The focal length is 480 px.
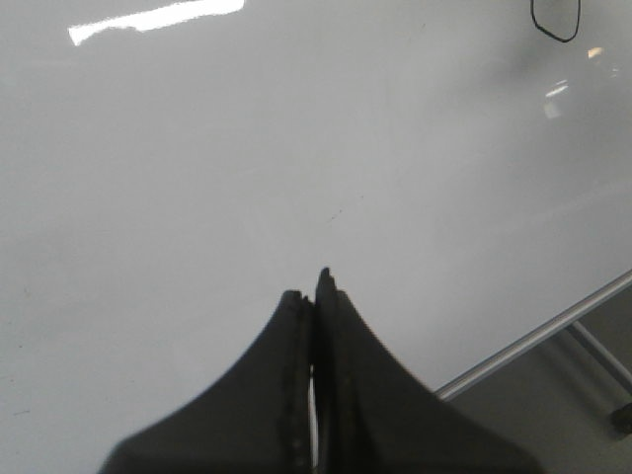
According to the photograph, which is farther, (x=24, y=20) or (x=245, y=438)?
(x=24, y=20)

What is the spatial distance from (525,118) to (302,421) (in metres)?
0.383

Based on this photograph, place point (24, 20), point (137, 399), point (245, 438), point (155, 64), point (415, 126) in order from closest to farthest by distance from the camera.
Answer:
point (245, 438) < point (24, 20) < point (155, 64) < point (137, 399) < point (415, 126)

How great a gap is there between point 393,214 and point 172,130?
0.170 m

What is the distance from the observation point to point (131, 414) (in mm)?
311

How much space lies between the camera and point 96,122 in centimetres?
26.2

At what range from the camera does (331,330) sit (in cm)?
10.2

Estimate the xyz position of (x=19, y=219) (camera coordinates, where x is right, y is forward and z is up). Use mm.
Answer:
(-156, 257, -2)

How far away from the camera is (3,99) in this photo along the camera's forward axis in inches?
9.50

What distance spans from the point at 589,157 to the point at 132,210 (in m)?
0.386

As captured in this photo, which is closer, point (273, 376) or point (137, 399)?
point (273, 376)

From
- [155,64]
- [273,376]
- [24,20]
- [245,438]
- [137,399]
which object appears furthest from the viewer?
[137,399]

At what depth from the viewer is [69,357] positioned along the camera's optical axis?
0.935ft

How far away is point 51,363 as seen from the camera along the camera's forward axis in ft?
0.923

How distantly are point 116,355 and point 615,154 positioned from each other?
450 millimetres

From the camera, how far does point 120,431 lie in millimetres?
311

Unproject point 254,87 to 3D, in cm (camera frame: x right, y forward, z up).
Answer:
(-3.8, 29.5, 7.8)

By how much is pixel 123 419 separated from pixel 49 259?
0.116 m

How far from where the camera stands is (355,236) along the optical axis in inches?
13.86

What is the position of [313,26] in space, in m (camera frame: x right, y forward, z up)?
(-0.002, 0.303, 0.118)

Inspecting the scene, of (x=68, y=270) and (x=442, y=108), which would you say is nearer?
(x=68, y=270)

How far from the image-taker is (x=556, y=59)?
0.396m

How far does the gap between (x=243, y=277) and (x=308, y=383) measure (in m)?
0.237
